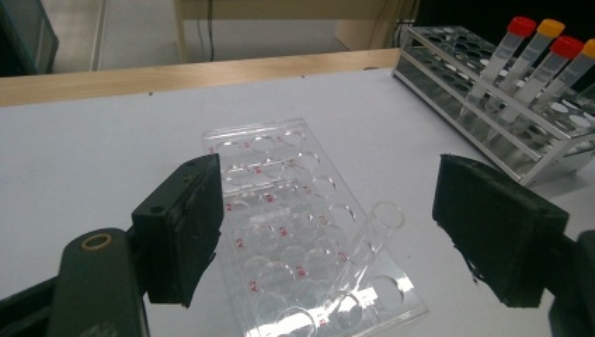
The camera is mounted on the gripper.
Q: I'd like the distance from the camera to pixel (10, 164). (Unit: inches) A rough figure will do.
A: 10 in
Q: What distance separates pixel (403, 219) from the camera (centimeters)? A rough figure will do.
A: 14 cm
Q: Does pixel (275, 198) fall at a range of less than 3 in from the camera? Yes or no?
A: no
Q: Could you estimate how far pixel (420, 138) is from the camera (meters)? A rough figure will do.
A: 0.36 m
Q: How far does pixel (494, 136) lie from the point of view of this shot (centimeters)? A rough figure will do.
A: 33 cm
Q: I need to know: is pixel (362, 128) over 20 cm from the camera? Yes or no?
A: yes
